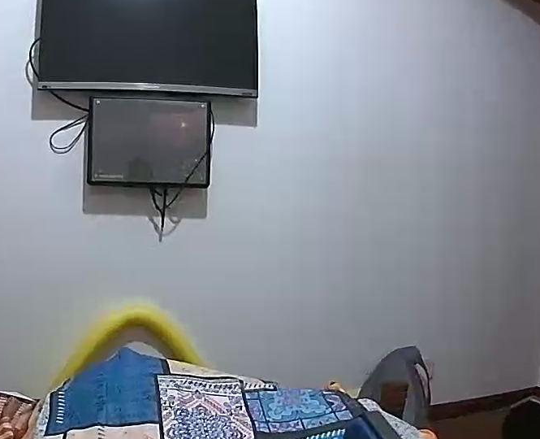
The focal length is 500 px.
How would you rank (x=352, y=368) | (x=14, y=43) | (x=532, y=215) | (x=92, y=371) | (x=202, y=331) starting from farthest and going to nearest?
(x=532, y=215)
(x=352, y=368)
(x=202, y=331)
(x=14, y=43)
(x=92, y=371)

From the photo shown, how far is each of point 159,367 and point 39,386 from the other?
0.879m

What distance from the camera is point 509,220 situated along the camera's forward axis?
6.966ft

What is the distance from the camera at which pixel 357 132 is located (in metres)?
1.831

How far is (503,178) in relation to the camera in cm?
209.0

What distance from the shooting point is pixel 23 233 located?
1482mm

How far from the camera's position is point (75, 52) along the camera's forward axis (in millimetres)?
1430

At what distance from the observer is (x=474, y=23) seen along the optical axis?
1.995 metres

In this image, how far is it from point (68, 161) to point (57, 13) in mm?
501

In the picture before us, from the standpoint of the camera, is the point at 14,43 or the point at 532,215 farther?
the point at 532,215

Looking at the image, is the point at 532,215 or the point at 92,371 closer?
the point at 92,371

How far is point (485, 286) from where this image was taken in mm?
2106

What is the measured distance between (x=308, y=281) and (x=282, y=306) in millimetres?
133

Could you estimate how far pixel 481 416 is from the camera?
7.020 ft

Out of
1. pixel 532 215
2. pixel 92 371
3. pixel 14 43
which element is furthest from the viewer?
pixel 532 215

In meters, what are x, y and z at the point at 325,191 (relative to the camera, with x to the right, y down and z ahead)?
(0.204, -0.103, 1.806)

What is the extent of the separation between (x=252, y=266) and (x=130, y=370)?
0.879m

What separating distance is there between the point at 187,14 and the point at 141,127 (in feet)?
1.362

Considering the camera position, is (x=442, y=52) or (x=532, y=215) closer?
(x=442, y=52)

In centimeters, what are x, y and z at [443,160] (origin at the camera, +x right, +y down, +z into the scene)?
(73.0, -25.0, 196.9)

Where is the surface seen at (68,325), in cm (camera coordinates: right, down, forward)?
(-67.4, 35.7, 154.7)

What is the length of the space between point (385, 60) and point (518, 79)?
0.783 meters

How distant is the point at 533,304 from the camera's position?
87.99 inches
